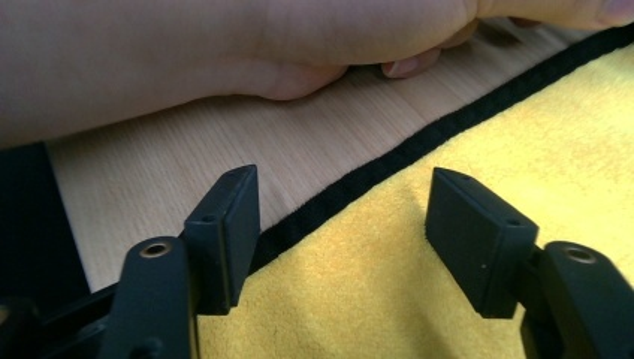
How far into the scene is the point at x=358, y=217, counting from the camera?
about 11.3 centimetres
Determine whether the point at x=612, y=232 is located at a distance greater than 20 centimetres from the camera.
no
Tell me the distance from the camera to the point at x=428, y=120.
about 13.2 centimetres
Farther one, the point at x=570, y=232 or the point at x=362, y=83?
the point at x=362, y=83
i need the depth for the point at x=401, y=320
about 9.9 centimetres
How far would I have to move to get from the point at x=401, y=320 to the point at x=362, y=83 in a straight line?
about 9.6 centimetres
